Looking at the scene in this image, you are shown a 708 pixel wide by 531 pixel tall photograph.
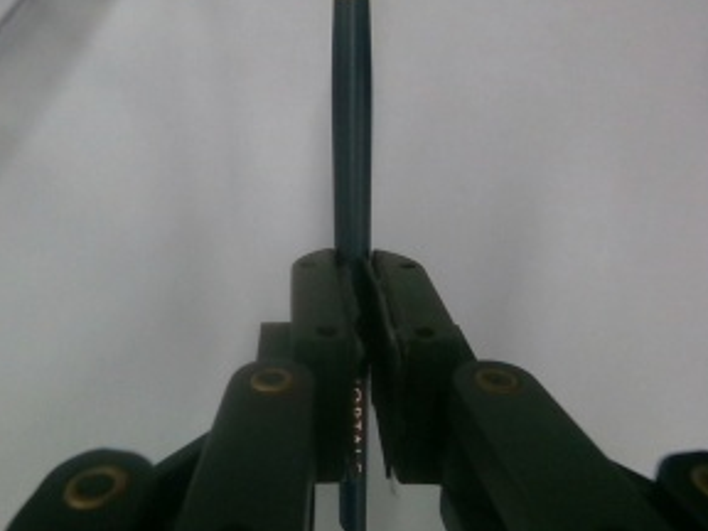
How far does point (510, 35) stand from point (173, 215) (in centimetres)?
13.2

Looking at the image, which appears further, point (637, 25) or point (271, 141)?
point (637, 25)

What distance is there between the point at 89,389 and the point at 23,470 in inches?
0.87

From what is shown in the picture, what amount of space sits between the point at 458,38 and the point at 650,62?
0.075m

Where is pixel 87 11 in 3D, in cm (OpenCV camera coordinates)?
(-7.9, -7.6, 15.1)

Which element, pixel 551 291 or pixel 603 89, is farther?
pixel 603 89

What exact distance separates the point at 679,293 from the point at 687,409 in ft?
0.117

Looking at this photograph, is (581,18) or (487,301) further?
(581,18)

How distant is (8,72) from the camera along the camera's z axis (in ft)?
0.456

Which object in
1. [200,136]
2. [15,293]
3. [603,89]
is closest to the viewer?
[15,293]

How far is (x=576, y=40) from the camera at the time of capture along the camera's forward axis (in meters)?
0.198

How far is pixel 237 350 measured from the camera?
0.134m

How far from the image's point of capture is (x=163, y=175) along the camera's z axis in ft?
0.467

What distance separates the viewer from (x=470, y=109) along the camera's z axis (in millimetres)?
176

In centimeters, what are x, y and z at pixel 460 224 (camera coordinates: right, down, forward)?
(3.1, -1.2, 16.3)

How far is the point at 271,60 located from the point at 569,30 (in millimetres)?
111

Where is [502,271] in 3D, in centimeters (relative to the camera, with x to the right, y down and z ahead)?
(4.3, 0.2, 16.2)

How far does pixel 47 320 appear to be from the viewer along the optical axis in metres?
0.124

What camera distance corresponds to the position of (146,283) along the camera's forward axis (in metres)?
0.133

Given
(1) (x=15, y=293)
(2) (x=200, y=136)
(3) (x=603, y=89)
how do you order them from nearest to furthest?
(1) (x=15, y=293) → (2) (x=200, y=136) → (3) (x=603, y=89)

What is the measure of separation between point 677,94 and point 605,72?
0.029m

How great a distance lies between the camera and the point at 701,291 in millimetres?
180

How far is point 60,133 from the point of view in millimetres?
138
